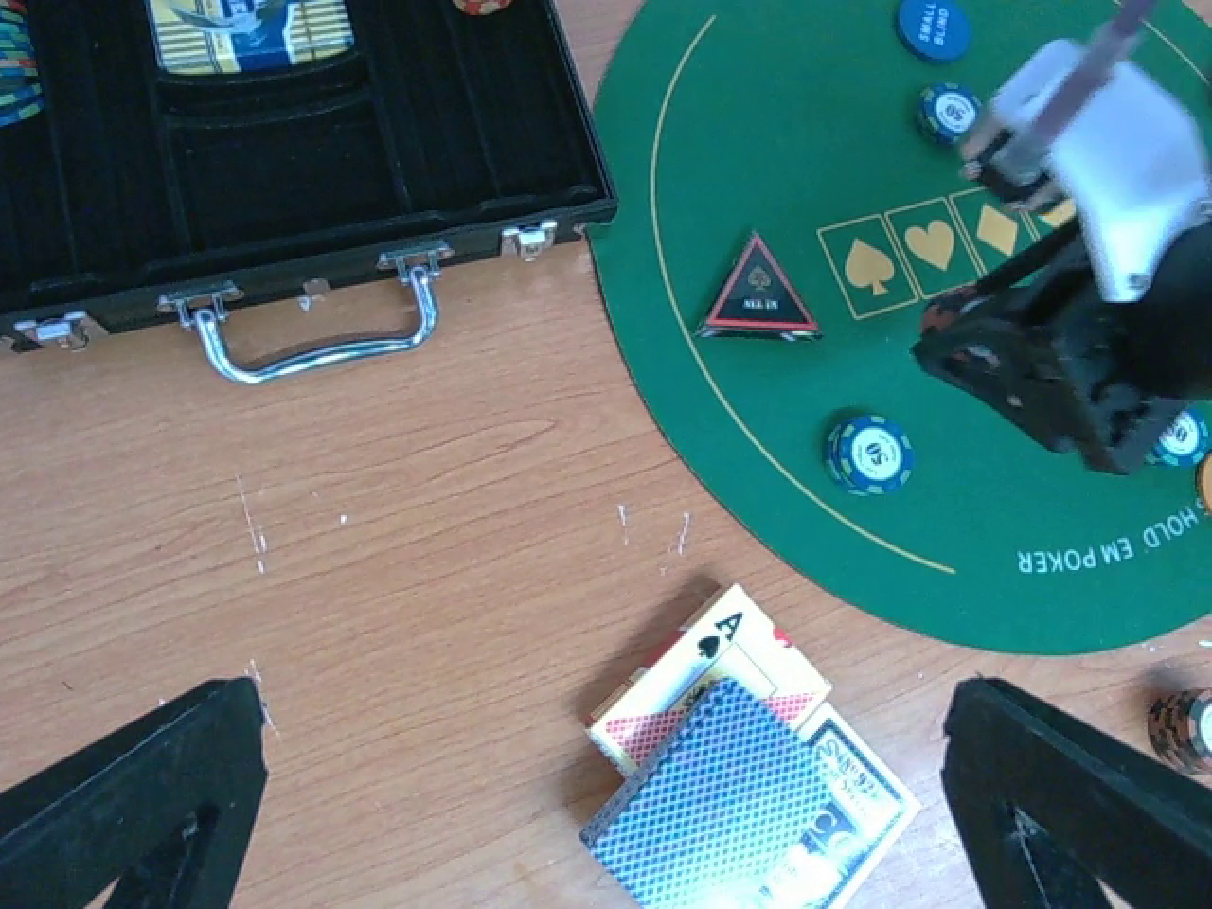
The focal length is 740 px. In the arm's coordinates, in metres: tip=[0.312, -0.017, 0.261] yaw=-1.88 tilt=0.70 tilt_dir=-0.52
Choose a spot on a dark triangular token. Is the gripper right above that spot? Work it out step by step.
Dark triangular token: pixel (760, 303)
Spot straight below the gripper: (508, 666)
Error right in the picture ≈ 0.123 m
Error up in the picture ≈ 0.180 m
Picture right, in the arm's axes = (cos(yaw), sin(yaw)) = (cos(-1.88), sin(-1.88)) = (-0.304, -0.953)
Picture up, in the arm's axes = (-sin(yaw), cos(yaw)) = (0.953, -0.304)
Move = error right × picture right + error up × picture up = 0.123 × (-0.304, -0.953) + 0.180 × (0.953, -0.304) = (0.134, -0.172) m
New position = tip + move = (0.312, -0.017) + (0.134, -0.172) = (0.446, -0.189) m
Length of the move = √(0.134² + (-0.172)²) = 0.218 m
Lined up (within 0.02 m)? 0.218 ≥ 0.02, so no
